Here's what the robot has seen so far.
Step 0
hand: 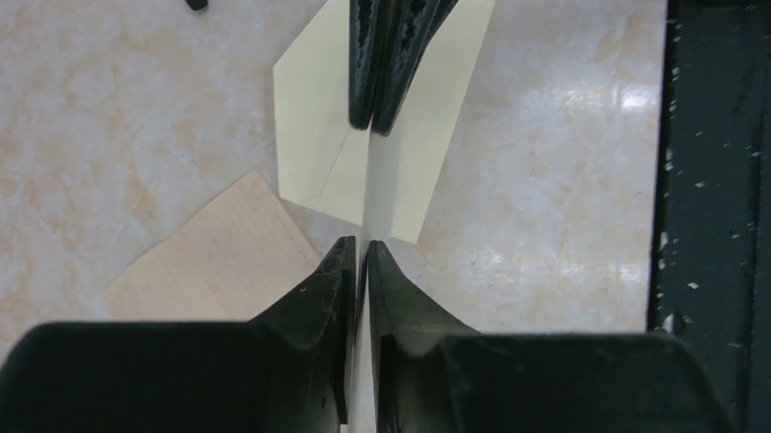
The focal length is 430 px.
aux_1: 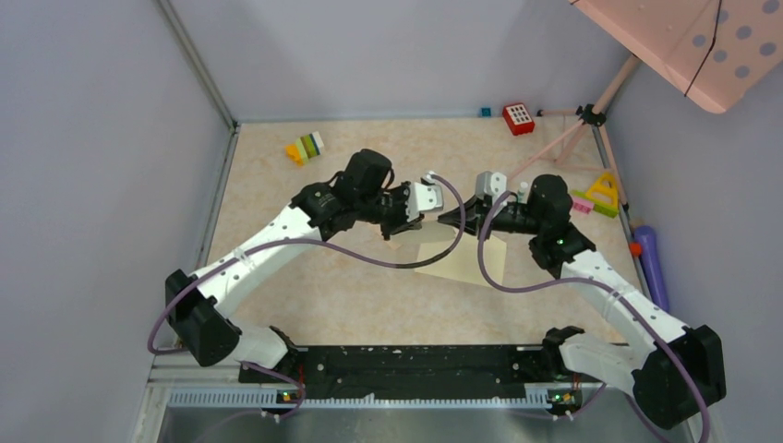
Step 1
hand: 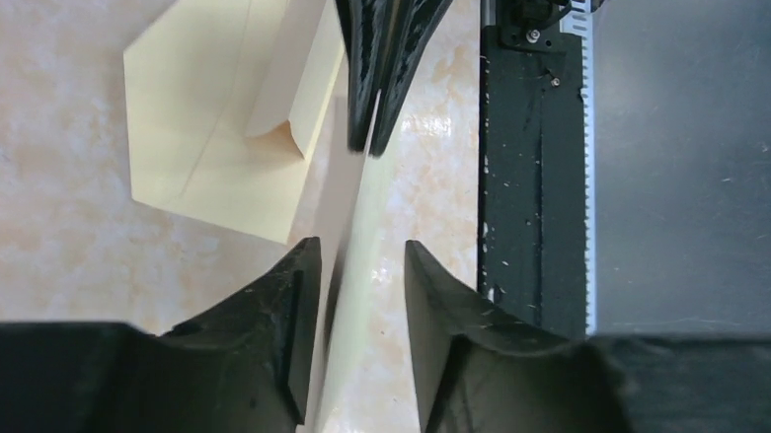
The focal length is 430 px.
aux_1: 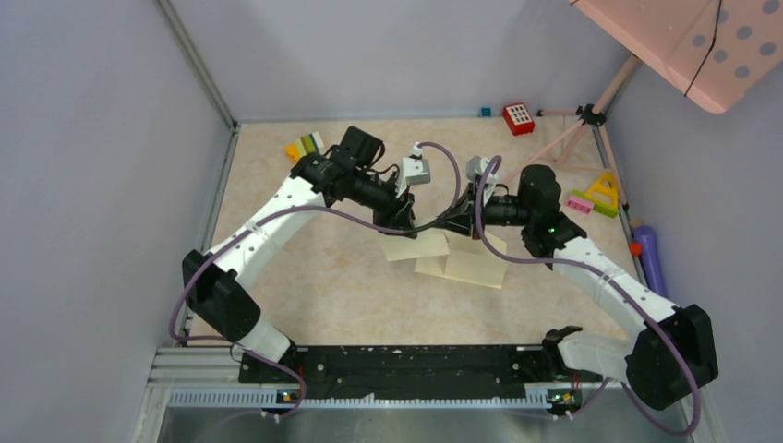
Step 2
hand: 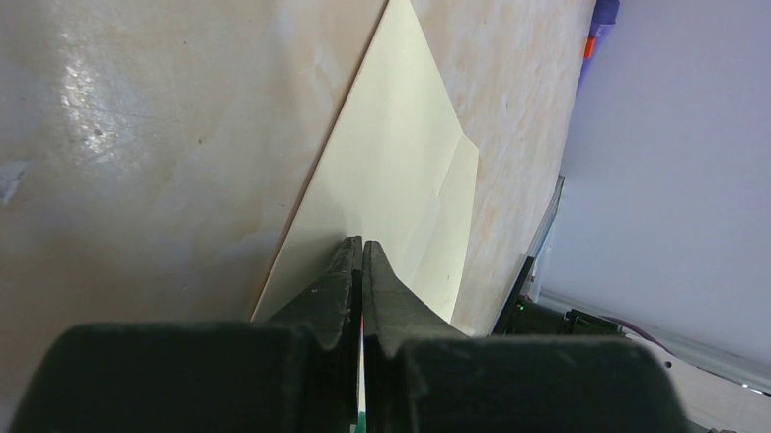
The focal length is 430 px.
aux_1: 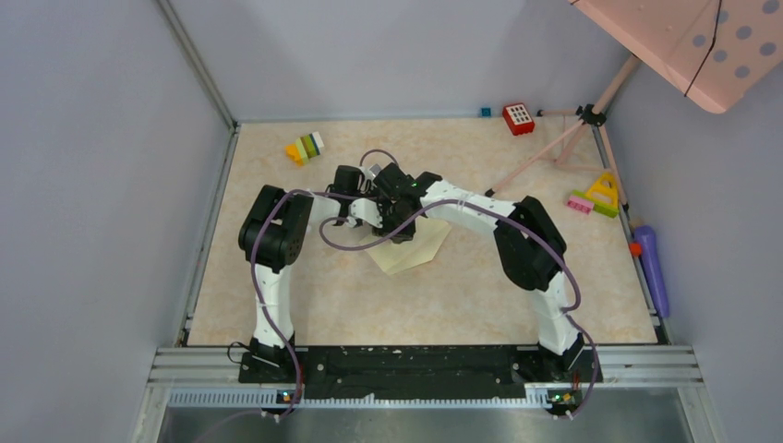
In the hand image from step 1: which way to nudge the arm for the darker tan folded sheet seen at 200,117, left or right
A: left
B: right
A

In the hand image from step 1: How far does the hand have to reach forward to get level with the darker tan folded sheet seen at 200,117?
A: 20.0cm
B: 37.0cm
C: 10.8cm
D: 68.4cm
A

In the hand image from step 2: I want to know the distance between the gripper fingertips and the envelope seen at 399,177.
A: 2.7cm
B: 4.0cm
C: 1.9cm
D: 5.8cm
B

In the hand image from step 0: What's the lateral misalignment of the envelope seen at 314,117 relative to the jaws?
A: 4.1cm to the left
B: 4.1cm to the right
A

